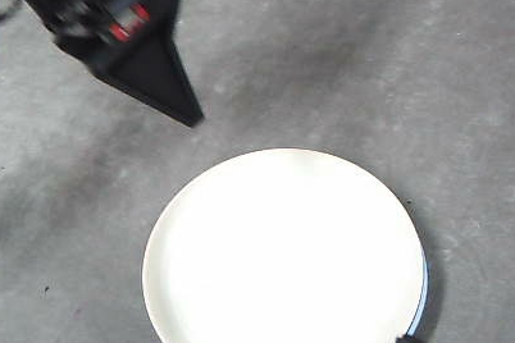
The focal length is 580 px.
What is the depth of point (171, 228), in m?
0.486
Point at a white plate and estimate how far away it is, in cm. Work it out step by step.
Position in the image: (286, 268)
Edges: (161, 339), (408, 216)
Apparent span = sqrt((408 - 161)**2 + (339 - 216)**2) = 276 px
Actual span ~ 19.9 cm
Distance from the camera = focal length * actual span / apparent span = 580 * 19.9 / 276 = 41.8 cm
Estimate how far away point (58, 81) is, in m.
0.683
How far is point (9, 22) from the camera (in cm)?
79.5
